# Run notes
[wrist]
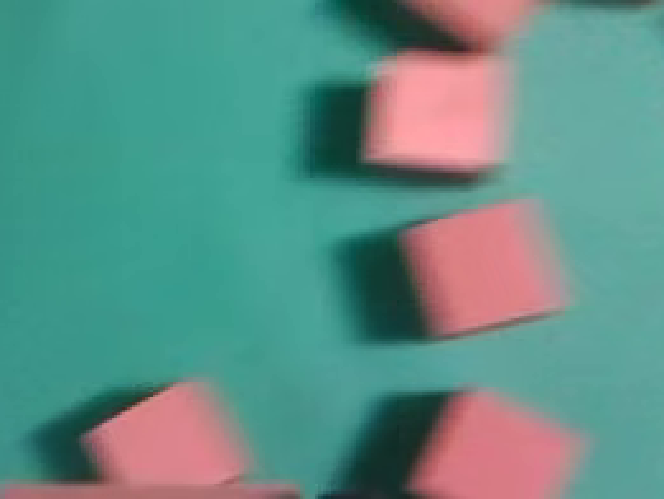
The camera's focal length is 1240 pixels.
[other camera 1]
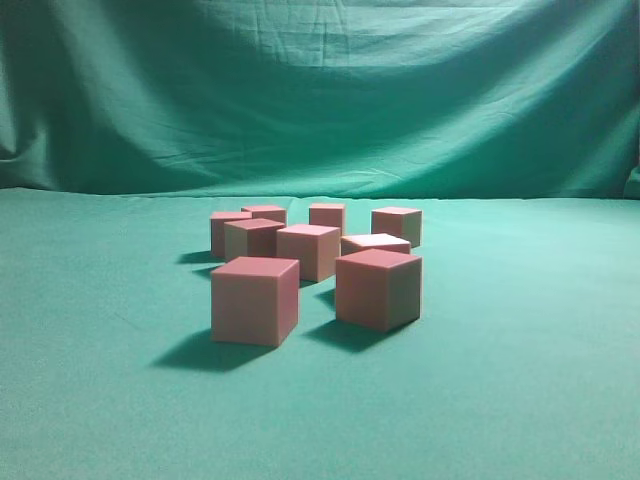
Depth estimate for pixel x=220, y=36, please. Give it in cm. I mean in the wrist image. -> About 38.6 cm.
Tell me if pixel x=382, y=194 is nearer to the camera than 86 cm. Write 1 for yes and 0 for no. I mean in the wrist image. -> 1
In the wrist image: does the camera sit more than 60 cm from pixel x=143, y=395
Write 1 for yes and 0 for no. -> 0
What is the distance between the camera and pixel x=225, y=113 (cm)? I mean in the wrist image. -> About 38.2 cm.
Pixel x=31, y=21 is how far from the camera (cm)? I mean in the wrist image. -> About 39.5 cm.
